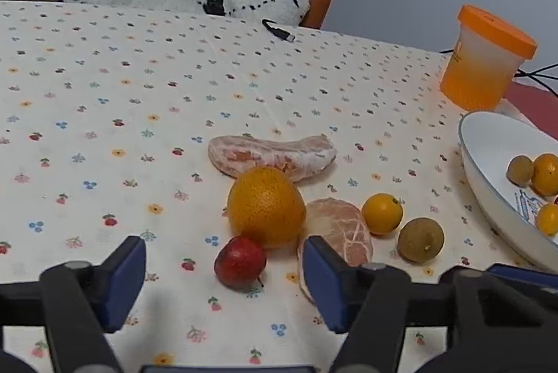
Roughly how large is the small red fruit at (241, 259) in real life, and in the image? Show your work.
Physical span ≈ 2.4 cm
Edges: (225, 285), (254, 241)
Span in pixels = sqrt((254 - 225)^2 + (285 - 241)^2) = 53 px
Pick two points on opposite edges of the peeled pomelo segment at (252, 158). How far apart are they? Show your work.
Physical span ≈ 8.0 cm
Edges: (209, 158), (334, 158)
Span in pixels = 334 - 209 = 125 px
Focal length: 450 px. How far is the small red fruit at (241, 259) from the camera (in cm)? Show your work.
Depth = focal length * physical span / span in pixels = 450 * 2.4 / 53 = 20.4 cm
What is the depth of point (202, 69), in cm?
37.6
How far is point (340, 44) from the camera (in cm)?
52.3
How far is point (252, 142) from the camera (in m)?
0.27
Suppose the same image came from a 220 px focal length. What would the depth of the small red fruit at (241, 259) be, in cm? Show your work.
Depth = focal length * physical span / span in pixels = 220 * 2.4 / 53 = 10.0 cm
